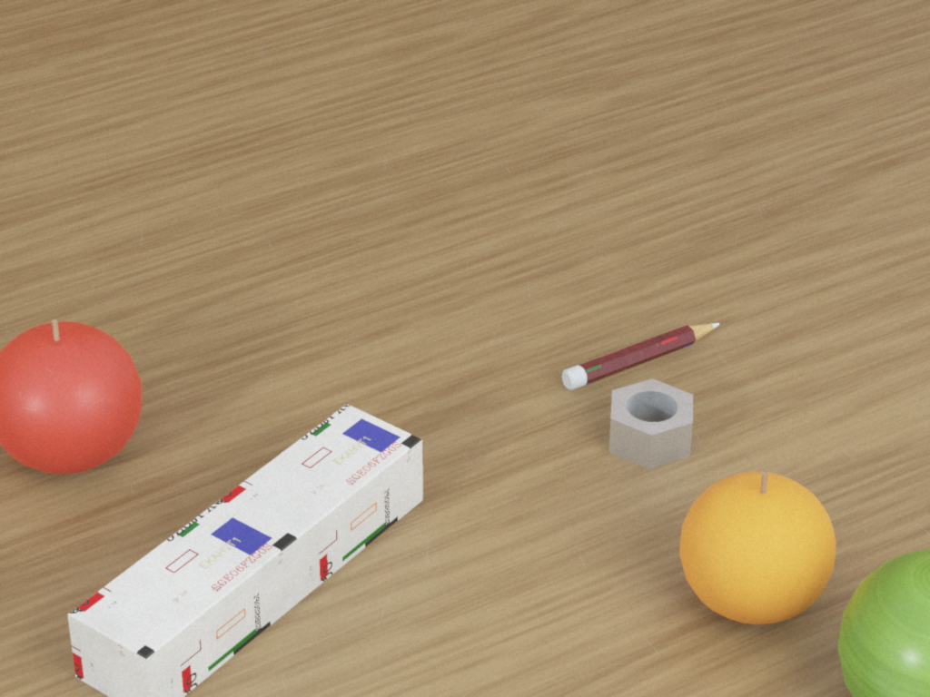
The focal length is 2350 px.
(1) Find the distance between the box at (247, 559) and the nut at (651, 423).
Solution: 0.215 metres
(2) I need the actual distance from pixel (654, 553) to the pencil at (634, 355), not the on-screen one.
Solution: 0.140 metres
(3) Distance from pixel (925, 527) to pixel (737, 641)?
Solution: 0.120 metres
(4) Work out which of the box at (247, 559) and the pencil at (634, 355) is closer to the camera.
Solution: the box
(5) Tell me if the nut at (651, 423) is beyond 0.78 metres from the camera. (Y/N)
Solution: Y
(6) When you look at this picture and think about how far things are from the camera, which would you say is nearer, pixel (841, 6) or pixel (510, 633)?
Solution: pixel (510, 633)
(7) Need depth of pixel (654, 553) from the camera.
Solution: 1.059 metres
(8) How far away does pixel (737, 641) sit from the point where this was shot?
Solution: 1.013 metres
